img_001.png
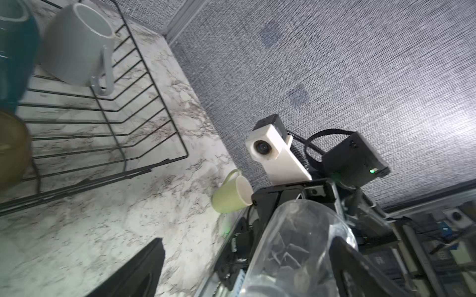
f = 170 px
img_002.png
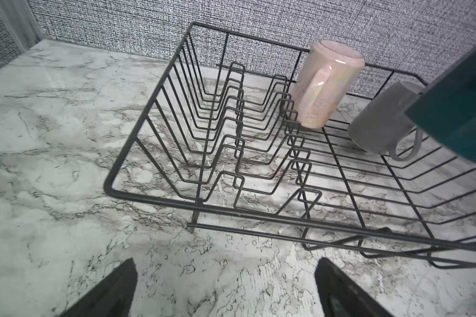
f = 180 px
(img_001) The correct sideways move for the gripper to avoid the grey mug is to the right.
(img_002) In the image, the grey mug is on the right.
